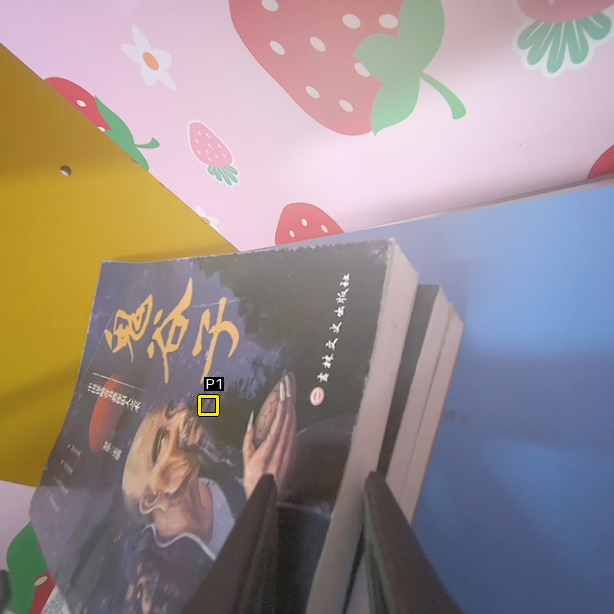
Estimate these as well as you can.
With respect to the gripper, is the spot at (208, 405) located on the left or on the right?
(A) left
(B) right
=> A
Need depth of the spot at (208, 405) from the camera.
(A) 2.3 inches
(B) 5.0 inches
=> B
